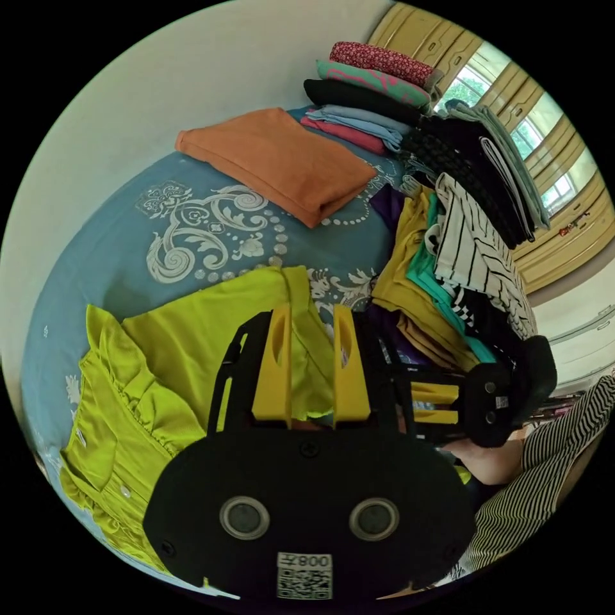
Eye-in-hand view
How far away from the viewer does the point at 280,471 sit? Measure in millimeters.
40
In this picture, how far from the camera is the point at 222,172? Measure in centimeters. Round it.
25
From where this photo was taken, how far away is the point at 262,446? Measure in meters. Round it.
0.05
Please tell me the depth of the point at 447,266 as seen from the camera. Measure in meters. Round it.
0.16
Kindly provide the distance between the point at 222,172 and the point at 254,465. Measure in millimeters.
402
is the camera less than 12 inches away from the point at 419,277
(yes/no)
Yes.
